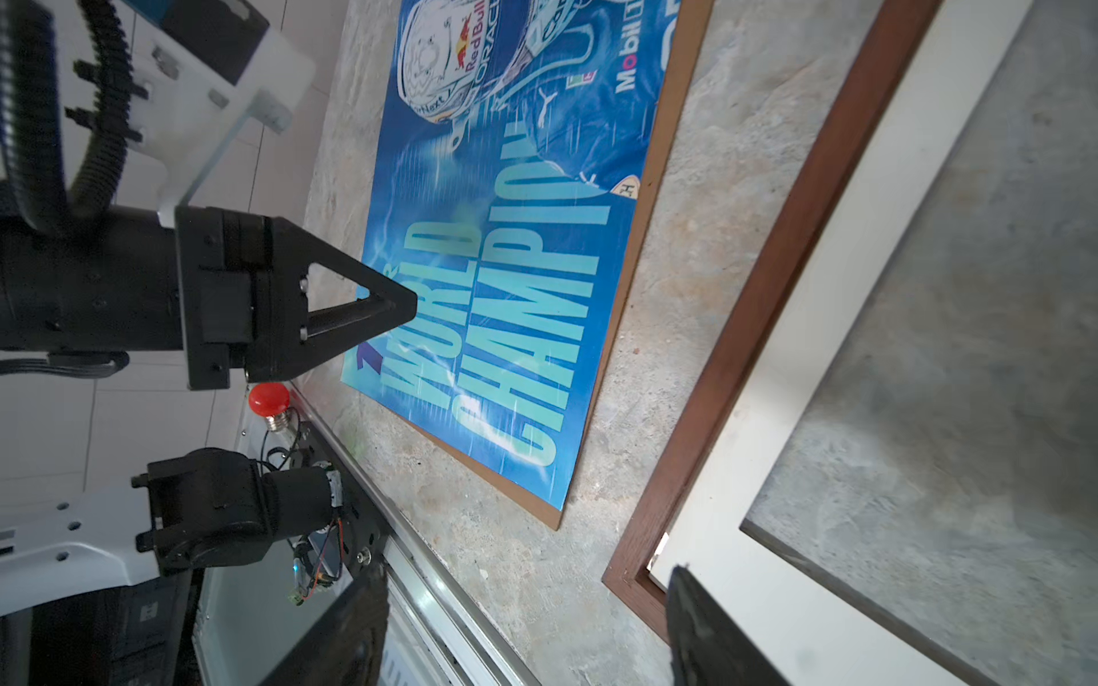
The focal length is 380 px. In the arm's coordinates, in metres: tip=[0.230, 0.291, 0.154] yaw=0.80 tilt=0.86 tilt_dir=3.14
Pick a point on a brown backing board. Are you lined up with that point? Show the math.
Brown backing board: pixel (901, 22)
Where the gripper would land if lowered vertically: (689, 494)
Gap right in the image ≈ 0.094 m
Gap up in the image ≈ 0.189 m
Image right, in the arm's axes = (cos(yaw), sin(yaw)) = (cos(0.80), sin(0.80)) = (0.697, 0.717)
Image up, in the arm's axes = (-sin(yaw), cos(yaw)) = (-0.717, 0.697)
Move = gap right × image right + gap up × image up = 0.094 × (0.697, 0.717) + 0.189 × (-0.717, 0.697) = (-0.070, 0.199) m
Target = tip + move = (0.230, 0.291) + (-0.070, 0.199) = (0.160, 0.490) m
Length of the move = √((-0.070)² + 0.199²) = 0.211 m
Lined up (within 0.02 m)? 0.211 ≥ 0.02, so no
